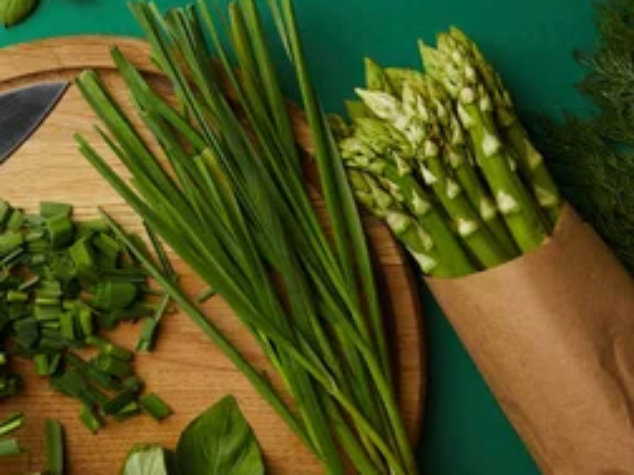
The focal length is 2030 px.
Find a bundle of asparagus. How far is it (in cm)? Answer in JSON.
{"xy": [449, 162], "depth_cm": 87.8}
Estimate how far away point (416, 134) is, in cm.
88.0
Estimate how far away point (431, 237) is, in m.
0.884
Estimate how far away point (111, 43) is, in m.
0.923
